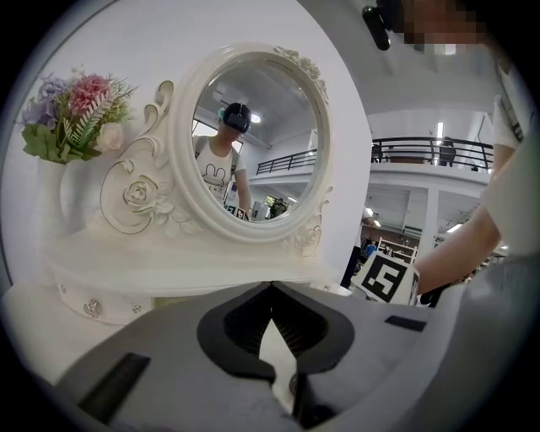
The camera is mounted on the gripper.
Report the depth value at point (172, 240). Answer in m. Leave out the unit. 0.223
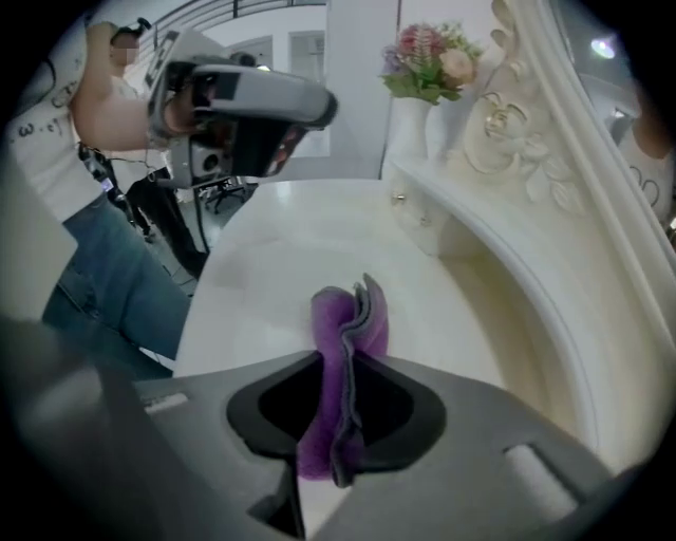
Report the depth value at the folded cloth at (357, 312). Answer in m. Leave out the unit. 0.115
